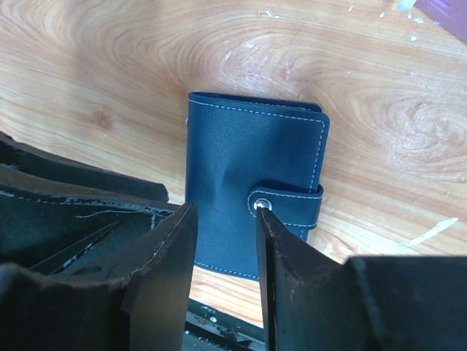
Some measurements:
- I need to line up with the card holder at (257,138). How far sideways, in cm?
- 1.6 cm right, approximately.
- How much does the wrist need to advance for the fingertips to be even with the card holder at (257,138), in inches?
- 1.3 in in the pointing direction.
